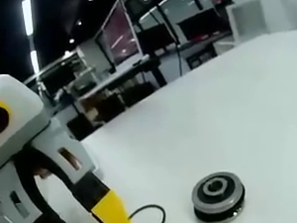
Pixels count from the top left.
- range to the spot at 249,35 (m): 1.59
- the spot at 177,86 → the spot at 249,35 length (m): 1.40
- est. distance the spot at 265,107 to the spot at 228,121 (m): 0.06
